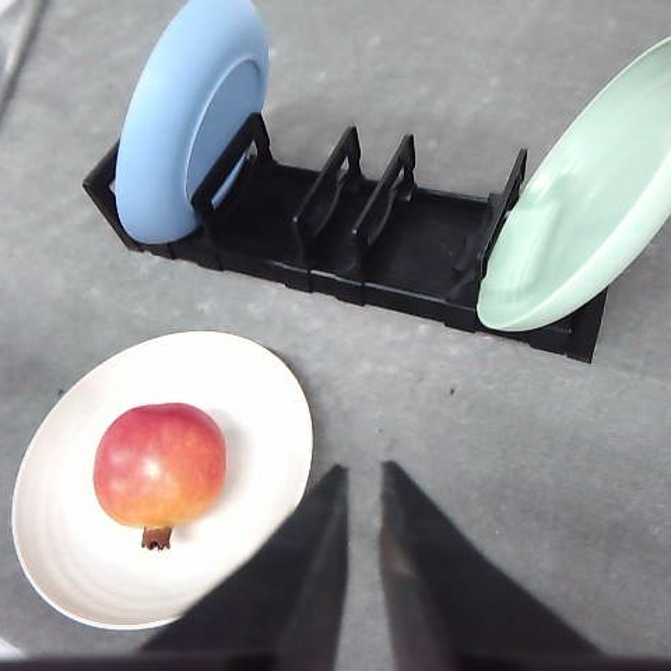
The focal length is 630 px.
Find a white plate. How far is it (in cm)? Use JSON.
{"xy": [241, 399], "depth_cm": 45.6}
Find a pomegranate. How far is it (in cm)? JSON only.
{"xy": [161, 466], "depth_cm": 35.6}
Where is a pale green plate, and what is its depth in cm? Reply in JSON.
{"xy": [603, 181], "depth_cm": 43.3}
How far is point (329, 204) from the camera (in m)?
0.505
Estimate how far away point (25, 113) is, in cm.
72.2
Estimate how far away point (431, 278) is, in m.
0.483
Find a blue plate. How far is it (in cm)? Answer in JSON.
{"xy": [190, 113], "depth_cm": 41.3}
